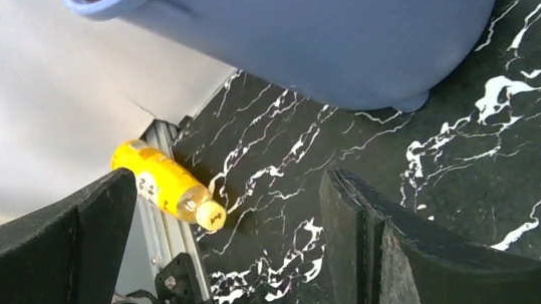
left or right from the gripper to the yellow cap at (210,215): left
TCP to the yellow bottle at (171,190) along tool axis: 8 inches
fingertip-to-yellow bottle at (171,190) lateral offset: 3 inches to the left
